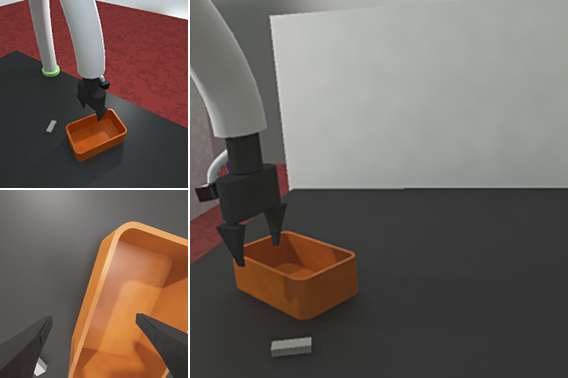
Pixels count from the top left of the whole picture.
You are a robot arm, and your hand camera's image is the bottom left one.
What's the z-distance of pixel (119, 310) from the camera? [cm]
Estimated at 17.6 cm.
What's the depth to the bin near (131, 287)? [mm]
I'd say 170 mm.
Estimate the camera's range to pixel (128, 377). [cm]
It's 16.0 cm away.
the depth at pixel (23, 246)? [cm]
Roughly 14.0 cm from the viewpoint.
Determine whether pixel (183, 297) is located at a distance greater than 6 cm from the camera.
yes
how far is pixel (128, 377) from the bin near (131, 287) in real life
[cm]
About 12.5 cm.
